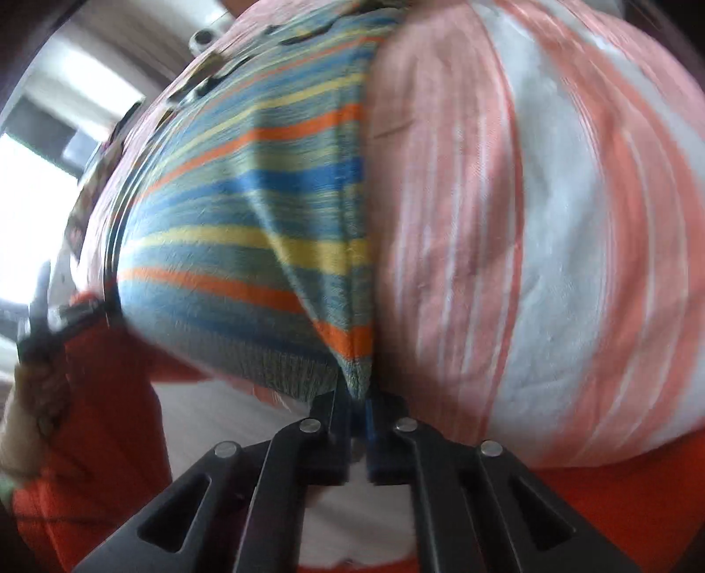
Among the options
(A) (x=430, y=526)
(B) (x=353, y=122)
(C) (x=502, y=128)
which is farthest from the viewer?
(B) (x=353, y=122)

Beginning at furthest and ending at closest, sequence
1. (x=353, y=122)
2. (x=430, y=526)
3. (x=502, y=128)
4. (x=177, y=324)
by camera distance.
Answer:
(x=177, y=324), (x=353, y=122), (x=502, y=128), (x=430, y=526)

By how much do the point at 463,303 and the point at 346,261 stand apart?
0.120 ft

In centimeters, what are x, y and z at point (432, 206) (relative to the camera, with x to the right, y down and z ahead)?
(2.3, -2.8, 7.4)

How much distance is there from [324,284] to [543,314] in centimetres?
6.5

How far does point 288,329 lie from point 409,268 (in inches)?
1.79

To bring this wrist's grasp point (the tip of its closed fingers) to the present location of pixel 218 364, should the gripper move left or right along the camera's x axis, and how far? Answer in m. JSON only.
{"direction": "left", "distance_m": 0.062}

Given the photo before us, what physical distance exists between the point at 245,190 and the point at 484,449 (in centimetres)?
11.9

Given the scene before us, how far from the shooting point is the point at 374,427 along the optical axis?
7.2cm

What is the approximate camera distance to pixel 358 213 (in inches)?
3.19

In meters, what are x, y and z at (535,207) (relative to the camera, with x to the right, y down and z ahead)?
(0.050, -0.026, 0.060)

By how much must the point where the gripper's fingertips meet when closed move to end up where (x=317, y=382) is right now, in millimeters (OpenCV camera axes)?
(-15, -7, -34)

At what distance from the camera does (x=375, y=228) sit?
0.083 m

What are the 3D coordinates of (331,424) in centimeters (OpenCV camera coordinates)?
(-0.7, 3.7, 7.5)

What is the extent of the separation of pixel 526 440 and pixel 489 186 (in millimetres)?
79

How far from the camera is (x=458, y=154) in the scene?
71 millimetres

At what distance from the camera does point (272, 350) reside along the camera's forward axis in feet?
0.314

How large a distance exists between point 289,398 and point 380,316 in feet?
0.184

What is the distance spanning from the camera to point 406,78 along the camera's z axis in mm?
83

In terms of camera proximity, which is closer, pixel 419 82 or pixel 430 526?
pixel 430 526

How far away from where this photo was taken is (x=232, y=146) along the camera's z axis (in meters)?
0.104

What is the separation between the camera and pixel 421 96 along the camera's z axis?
7.9cm

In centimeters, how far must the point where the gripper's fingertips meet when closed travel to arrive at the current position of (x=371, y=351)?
4.9

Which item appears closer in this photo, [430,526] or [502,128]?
[430,526]

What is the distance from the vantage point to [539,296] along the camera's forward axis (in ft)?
0.198
